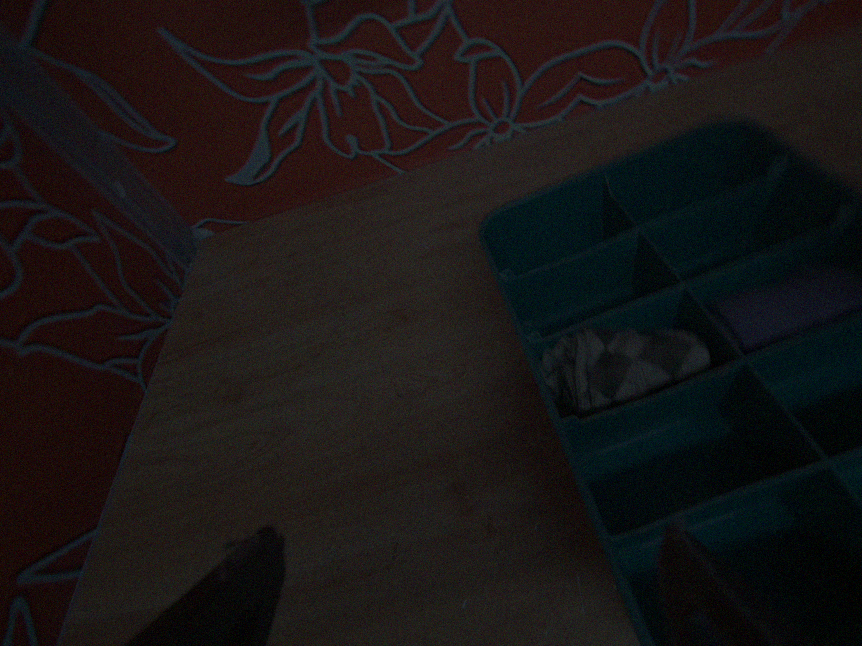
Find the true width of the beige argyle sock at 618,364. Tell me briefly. Somewhere near 46 mm.
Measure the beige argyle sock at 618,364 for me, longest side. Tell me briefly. Estimated 103 mm.
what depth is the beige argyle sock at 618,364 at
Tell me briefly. Around 248 mm.
